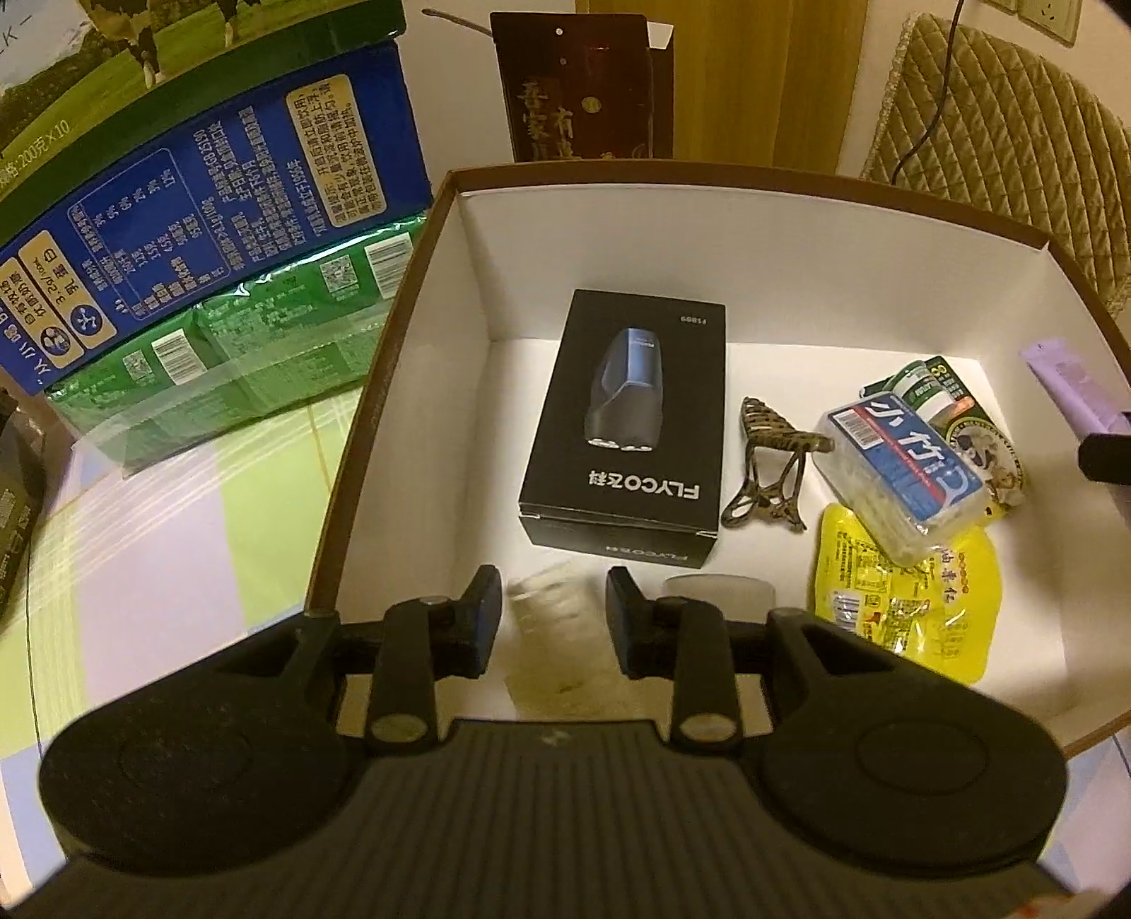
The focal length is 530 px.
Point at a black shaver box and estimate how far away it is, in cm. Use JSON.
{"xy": [630, 425], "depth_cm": 21.5}
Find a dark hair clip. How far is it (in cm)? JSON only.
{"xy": [768, 467], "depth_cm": 24.1}
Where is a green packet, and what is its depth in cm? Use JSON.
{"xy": [941, 396], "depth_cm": 22.6}
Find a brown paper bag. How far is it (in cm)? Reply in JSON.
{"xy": [580, 85], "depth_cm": 26.3}
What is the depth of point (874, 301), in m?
0.25
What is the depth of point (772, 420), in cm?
22.8
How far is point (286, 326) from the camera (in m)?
0.24
